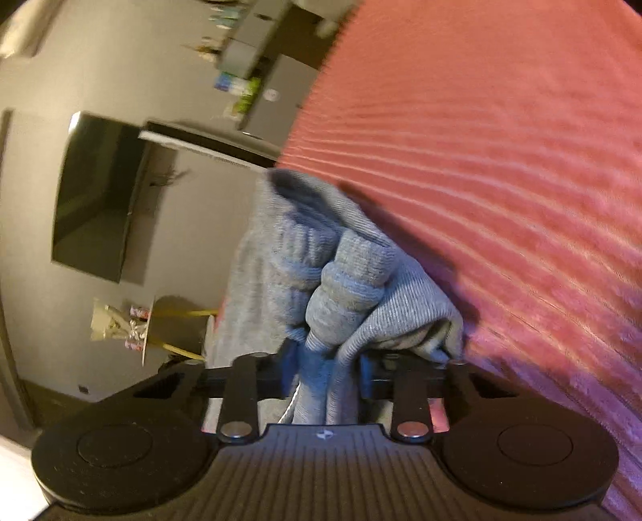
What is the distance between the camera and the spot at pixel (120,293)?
Relative to the camera, the spot at pixel (120,293) sits at a depth of 171.3 cm.
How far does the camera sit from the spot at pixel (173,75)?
Seen from the camera, the spot at pixel (173,75) lies at a depth of 117.0 cm.
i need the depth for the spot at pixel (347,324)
Looking through the camera, the spot at pixel (347,324) is about 11.5 cm away.
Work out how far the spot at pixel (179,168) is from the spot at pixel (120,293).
The distance from the spot at pixel (179,168) to the spot at pixel (120,293) is 95.1 cm.
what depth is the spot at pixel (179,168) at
The distance between the lens and the spot at pixel (179,168) is 152.3 cm.
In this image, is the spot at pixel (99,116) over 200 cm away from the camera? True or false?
false
